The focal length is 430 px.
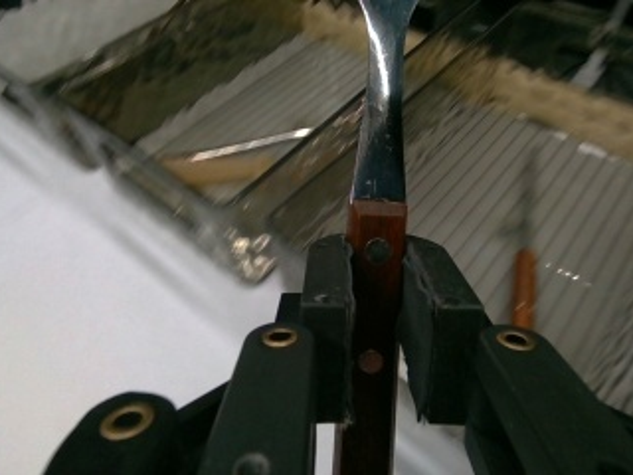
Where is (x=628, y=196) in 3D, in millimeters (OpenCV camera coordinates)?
(210, -27, 282)

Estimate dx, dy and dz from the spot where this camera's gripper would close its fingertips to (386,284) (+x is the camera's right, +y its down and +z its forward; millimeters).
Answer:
(2, 3, -26)

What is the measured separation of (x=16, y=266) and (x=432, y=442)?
27.4 cm

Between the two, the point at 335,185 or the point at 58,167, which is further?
the point at 58,167

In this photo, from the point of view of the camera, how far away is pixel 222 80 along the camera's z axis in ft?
1.187

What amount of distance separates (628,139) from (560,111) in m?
0.050

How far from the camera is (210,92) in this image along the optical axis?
0.358 metres

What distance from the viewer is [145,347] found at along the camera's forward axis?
242mm

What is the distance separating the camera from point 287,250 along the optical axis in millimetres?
186

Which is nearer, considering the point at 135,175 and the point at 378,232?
the point at 378,232

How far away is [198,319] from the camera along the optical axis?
0.820 feet

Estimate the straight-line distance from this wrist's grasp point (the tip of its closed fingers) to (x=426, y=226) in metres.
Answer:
0.176

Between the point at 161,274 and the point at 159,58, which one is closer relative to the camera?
the point at 161,274

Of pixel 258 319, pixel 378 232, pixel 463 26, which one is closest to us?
pixel 378 232

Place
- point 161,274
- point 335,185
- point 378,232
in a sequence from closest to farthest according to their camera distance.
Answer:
point 378,232
point 335,185
point 161,274

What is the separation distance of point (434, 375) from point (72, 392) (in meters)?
0.227

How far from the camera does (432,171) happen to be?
1.003 feet

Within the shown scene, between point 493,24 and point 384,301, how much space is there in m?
0.276

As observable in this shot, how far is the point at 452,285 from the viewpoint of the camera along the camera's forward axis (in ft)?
0.245

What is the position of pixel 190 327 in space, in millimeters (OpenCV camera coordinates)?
(-71, 51, 247)

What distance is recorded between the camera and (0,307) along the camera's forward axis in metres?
0.266

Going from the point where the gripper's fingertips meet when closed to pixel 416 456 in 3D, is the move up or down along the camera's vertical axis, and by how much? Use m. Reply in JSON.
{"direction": "down", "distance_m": 0.096}

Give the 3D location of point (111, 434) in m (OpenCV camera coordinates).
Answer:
(-0.026, 0.025, 0.055)

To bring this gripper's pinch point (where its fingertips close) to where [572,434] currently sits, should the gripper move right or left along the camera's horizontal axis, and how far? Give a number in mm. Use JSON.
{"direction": "right", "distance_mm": 17}

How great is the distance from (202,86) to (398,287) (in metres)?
0.316

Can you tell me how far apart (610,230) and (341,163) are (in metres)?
0.184

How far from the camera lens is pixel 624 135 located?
0.300 m
